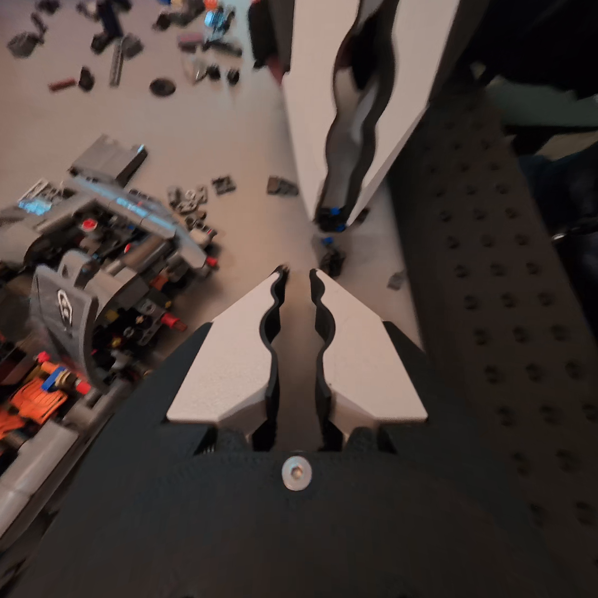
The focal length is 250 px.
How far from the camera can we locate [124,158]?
203 millimetres

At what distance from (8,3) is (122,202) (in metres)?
0.376

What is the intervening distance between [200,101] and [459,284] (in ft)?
0.908

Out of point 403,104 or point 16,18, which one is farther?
point 16,18

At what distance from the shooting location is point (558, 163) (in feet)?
1.048

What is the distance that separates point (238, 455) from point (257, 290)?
0.233ft

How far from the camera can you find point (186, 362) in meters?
0.078

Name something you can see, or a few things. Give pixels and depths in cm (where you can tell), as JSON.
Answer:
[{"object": "black studded mat", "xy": [485, 291], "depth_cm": 16.0}, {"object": "large grey lego model", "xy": [97, 275]}]

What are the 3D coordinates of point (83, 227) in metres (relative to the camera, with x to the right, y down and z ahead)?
(-0.125, -0.042, 0.145)

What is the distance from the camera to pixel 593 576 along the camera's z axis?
114mm

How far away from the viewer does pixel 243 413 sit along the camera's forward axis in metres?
0.066

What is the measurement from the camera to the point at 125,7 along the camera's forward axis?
278mm

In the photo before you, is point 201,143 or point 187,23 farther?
point 187,23

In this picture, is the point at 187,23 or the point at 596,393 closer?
the point at 596,393

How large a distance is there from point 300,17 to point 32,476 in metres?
0.209

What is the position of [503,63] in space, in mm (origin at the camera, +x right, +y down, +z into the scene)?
(190, -219, 233)

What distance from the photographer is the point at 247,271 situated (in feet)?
0.599

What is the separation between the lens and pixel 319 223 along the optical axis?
146mm
